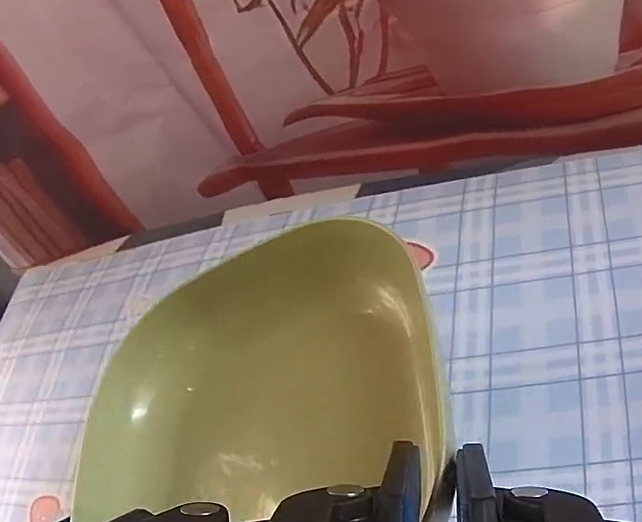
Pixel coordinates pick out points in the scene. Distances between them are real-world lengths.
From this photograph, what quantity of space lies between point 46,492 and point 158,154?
25.0 centimetres

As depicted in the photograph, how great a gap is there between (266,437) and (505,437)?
8.9cm

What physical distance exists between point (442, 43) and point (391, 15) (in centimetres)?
3.4

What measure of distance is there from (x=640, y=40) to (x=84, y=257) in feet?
1.30

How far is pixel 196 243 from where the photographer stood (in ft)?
1.31

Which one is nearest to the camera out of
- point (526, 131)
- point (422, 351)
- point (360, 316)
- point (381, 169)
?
point (422, 351)

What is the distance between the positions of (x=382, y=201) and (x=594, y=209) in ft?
0.37

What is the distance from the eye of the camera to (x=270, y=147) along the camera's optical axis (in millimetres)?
462

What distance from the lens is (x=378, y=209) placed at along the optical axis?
346 millimetres

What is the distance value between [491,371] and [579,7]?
218mm

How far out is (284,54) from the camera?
398mm

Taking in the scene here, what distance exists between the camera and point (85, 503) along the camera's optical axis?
196mm

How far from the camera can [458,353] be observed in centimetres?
26.3

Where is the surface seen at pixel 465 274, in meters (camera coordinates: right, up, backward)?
(0.063, -0.006, -0.288)

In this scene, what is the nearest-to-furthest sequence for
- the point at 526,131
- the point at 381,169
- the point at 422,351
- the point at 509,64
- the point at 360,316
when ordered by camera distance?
1. the point at 422,351
2. the point at 360,316
3. the point at 509,64
4. the point at 526,131
5. the point at 381,169

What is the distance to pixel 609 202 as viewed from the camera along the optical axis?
0.28m

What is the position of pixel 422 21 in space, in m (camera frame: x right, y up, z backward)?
(0.054, 0.138, -0.365)

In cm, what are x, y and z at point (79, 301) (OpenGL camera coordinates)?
(-15.8, -2.4, -41.7)

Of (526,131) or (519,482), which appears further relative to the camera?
(526,131)

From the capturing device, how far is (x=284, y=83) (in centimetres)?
41.7

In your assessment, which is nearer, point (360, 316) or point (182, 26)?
point (360, 316)

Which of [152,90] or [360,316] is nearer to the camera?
[360,316]

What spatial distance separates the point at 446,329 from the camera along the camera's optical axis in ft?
0.90
